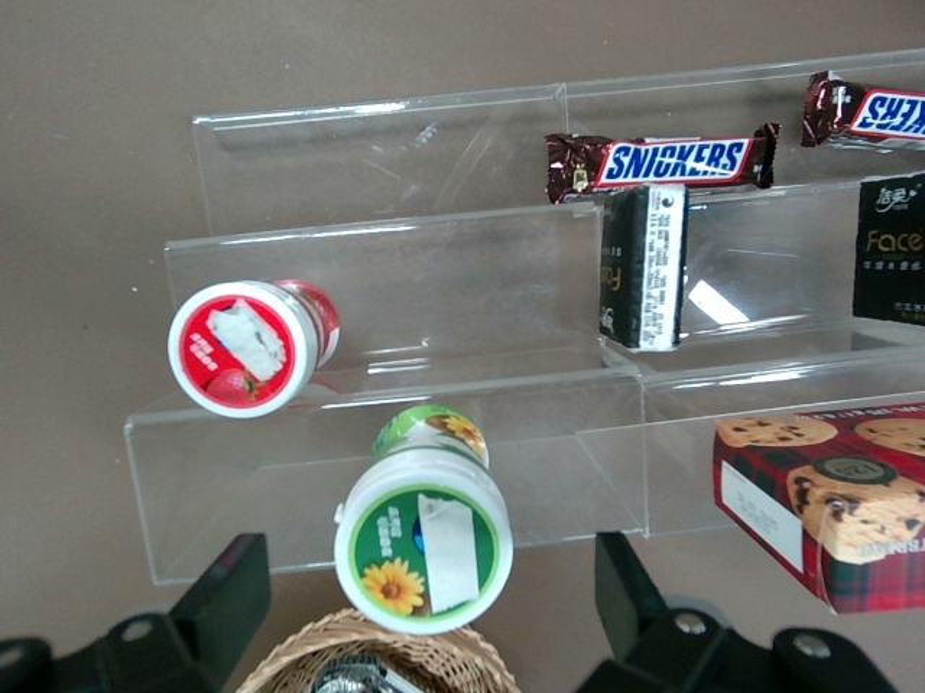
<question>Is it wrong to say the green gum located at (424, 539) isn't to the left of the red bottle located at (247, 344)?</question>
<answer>no</answer>
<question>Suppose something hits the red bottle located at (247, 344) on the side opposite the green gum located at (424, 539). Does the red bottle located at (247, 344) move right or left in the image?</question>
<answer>right</answer>
